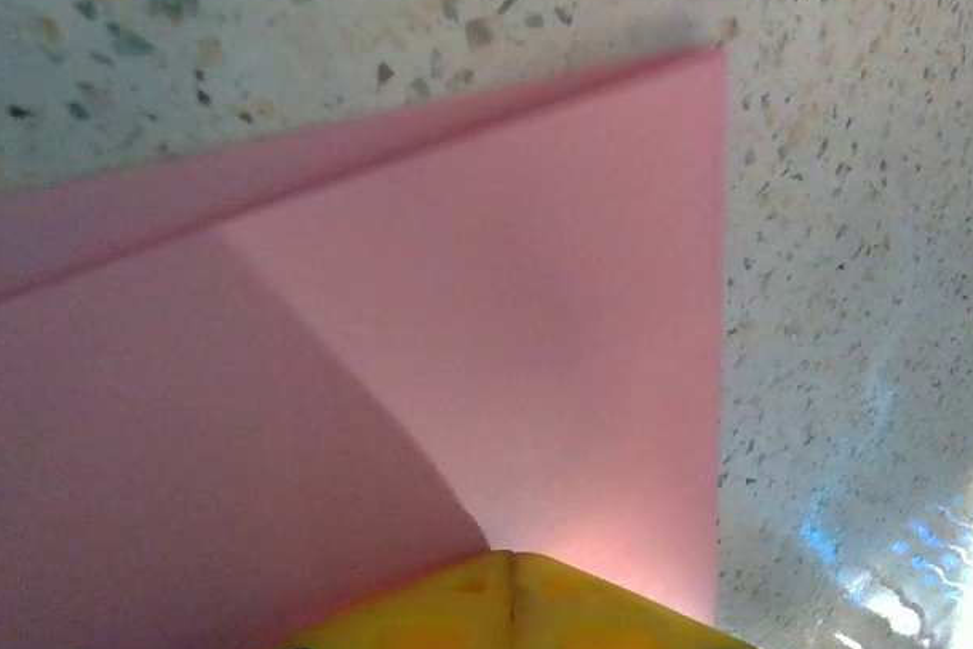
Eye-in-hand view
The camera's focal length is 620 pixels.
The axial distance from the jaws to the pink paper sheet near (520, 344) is 0.9 centimeters.
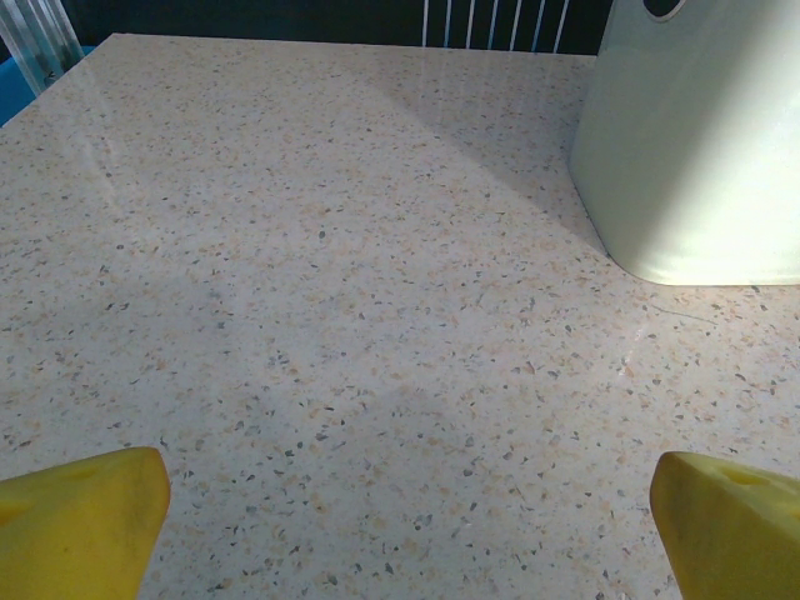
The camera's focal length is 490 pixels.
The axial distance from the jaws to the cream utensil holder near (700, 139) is 12.7 centimeters.
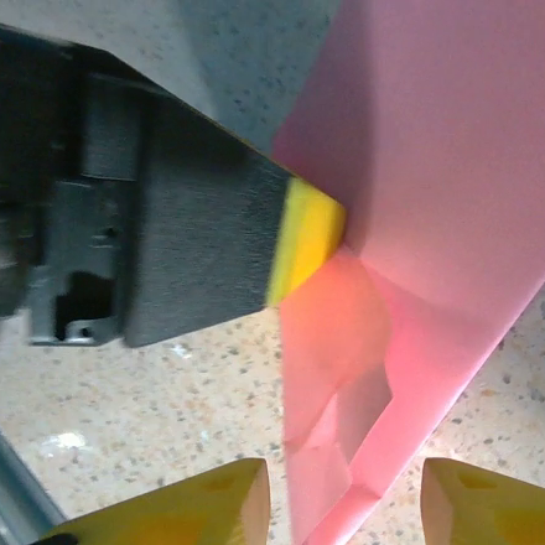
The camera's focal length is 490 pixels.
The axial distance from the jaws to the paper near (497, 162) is 6.6 centimeters.
